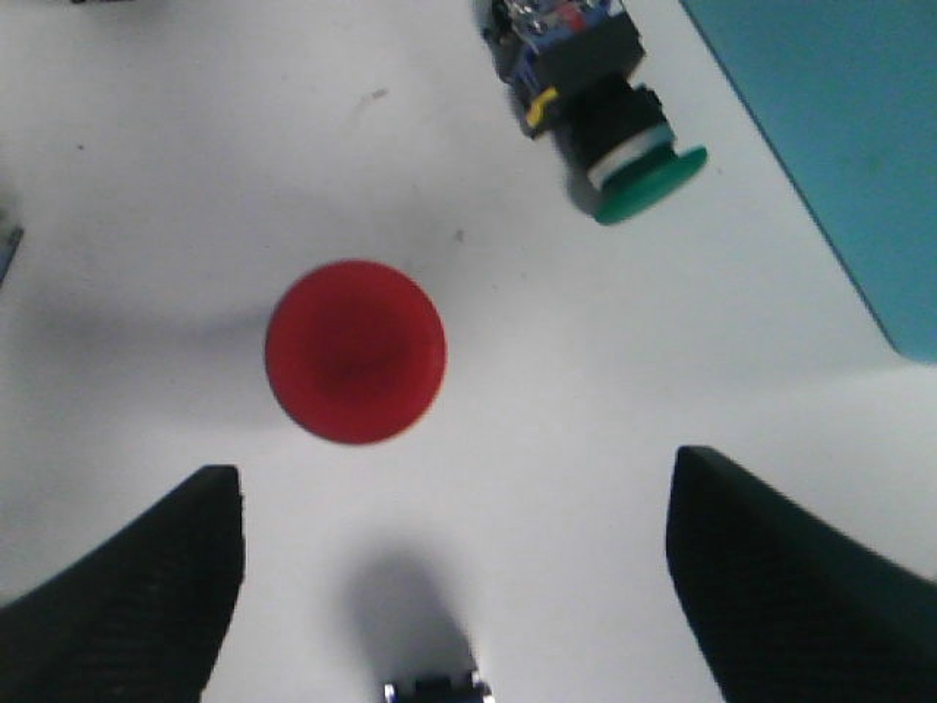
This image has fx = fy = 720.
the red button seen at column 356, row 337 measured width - 3.9 cm
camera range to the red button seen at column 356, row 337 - 15.5 cm
